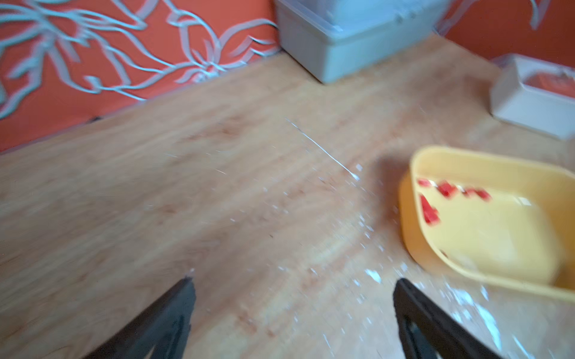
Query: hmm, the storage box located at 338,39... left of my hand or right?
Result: right
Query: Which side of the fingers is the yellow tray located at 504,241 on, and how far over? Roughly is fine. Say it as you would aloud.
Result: right by three hundred ten millimetres
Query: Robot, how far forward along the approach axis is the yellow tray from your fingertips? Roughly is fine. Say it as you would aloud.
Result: one hundred fifty-six millimetres
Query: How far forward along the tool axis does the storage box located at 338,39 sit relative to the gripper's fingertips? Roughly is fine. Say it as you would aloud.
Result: three hundred fifty-nine millimetres
